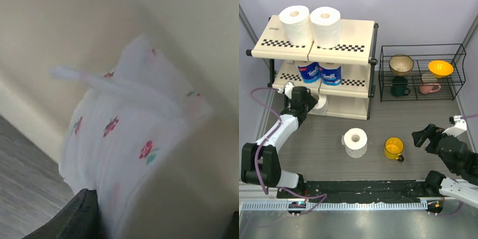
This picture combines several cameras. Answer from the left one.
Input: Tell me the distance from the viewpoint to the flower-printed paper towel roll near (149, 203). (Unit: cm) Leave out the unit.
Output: 10.7
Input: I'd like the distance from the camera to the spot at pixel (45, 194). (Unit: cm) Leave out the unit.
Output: 26.3
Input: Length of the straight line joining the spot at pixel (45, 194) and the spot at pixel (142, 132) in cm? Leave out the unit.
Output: 15.6
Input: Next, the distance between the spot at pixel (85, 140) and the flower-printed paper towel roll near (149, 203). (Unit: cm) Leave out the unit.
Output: 6.5
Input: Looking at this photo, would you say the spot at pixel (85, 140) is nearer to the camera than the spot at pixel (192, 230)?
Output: No
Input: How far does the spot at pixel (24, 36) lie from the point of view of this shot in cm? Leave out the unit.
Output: 23.6
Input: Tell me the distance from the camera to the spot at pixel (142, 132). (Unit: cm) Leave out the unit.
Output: 12.3
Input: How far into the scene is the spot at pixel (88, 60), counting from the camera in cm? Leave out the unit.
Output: 24.3
